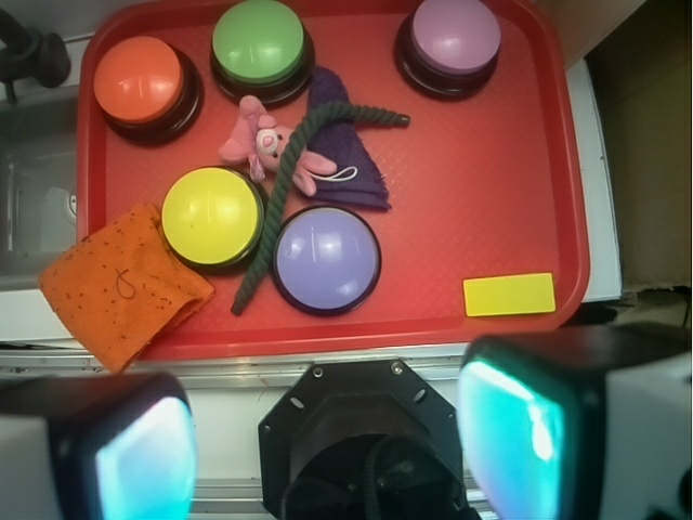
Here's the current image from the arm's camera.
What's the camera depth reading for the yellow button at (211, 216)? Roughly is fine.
The depth is 26 centimetres.
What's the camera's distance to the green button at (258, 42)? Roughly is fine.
The depth is 26 centimetres.
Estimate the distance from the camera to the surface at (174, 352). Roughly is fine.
The camera is 27 centimetres from the surface at (174, 352).
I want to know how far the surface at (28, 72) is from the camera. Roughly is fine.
I'd estimate 28 centimetres.
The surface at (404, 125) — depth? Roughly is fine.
Maybe 29 centimetres.
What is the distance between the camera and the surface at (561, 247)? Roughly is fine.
Estimated at 29 centimetres.
